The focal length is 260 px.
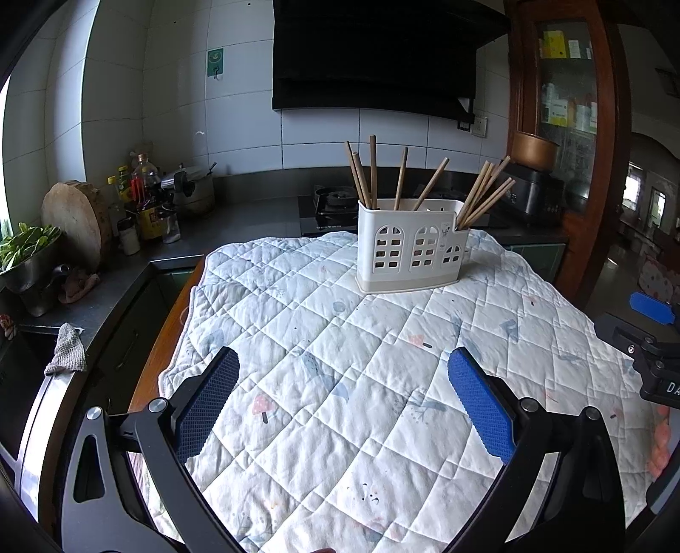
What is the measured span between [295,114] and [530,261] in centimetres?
112.5

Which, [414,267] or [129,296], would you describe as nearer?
[414,267]

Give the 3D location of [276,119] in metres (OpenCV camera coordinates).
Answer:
(-0.277, -0.651, 0.929)

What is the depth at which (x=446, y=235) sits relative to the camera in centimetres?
40.5

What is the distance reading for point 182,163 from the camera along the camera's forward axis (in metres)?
0.848

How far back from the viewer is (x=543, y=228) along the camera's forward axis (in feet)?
2.844

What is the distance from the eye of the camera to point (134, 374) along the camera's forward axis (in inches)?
17.48

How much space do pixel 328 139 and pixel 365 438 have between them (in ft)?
3.580

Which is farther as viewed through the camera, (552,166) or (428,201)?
(552,166)

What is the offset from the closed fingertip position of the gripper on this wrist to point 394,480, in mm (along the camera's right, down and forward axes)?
(47, 150, 50)

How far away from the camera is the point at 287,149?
39.62 inches

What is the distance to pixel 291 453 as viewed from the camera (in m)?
0.205

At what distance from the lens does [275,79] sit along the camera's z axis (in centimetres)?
78.0

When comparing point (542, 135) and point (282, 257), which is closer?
point (282, 257)

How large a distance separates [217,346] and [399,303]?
0.935 feet

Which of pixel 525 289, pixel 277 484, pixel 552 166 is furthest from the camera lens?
pixel 552 166

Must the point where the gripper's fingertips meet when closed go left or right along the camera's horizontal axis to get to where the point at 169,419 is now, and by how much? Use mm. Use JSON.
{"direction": "left", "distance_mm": 54}

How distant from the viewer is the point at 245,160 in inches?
39.06

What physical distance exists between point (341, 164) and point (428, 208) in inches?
29.87

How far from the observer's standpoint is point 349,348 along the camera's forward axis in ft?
1.086

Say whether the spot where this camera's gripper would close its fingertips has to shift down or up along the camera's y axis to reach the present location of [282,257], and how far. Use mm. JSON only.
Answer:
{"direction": "up", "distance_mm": 74}

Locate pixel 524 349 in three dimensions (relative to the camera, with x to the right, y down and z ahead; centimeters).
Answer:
(27.0, 11.0, 31.0)

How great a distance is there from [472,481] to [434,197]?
94.5 cm

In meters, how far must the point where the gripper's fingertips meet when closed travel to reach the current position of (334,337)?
0.224

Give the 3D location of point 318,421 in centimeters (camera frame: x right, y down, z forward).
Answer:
(-2.6, 15.0, 24.0)

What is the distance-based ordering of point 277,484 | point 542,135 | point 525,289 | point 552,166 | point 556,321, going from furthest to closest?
1. point 542,135
2. point 552,166
3. point 525,289
4. point 556,321
5. point 277,484

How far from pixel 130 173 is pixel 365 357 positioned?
91.4cm
